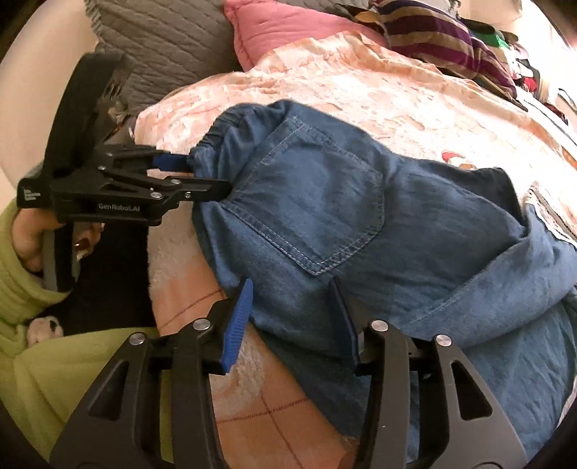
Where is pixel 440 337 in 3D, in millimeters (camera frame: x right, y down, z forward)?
(58, 41, 62)

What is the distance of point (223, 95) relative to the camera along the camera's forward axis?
367 mm

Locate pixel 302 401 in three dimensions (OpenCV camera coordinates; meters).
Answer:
(0.007, 0.085, 0.087)

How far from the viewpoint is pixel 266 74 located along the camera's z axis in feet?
1.368

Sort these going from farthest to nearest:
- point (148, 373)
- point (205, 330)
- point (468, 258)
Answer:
point (468, 258) → point (205, 330) → point (148, 373)

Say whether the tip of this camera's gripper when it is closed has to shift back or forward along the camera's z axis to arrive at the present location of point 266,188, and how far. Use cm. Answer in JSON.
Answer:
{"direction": "forward", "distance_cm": 2.8}

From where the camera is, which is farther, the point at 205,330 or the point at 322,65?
the point at 322,65

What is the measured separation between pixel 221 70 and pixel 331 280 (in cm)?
69.1

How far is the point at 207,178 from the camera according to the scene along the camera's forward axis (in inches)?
6.10

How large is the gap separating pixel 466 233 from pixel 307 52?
540mm

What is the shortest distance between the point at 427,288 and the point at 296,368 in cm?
8.3

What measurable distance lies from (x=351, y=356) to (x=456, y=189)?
133 mm

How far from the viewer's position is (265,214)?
147mm

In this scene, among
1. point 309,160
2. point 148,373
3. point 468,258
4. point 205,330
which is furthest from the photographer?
point 309,160

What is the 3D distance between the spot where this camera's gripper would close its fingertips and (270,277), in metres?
0.016

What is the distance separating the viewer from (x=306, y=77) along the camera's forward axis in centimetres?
39.8

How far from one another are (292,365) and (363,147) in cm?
17.8

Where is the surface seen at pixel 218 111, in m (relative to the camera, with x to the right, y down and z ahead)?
(-0.114, -0.195, 0.317)

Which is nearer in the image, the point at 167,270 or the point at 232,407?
the point at 232,407

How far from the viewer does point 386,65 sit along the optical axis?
1.329 feet

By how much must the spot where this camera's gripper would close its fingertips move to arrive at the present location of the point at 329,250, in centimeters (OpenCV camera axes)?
(2.4, -2.4, 0.5)

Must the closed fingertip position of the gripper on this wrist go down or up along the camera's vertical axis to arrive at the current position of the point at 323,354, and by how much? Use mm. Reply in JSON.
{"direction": "down", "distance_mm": 24}

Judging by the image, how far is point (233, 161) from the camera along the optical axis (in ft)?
0.558

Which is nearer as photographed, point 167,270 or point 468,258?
point 468,258

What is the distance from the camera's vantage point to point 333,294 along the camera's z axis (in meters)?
0.103

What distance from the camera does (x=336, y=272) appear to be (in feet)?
0.405

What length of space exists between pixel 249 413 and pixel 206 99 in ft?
1.533
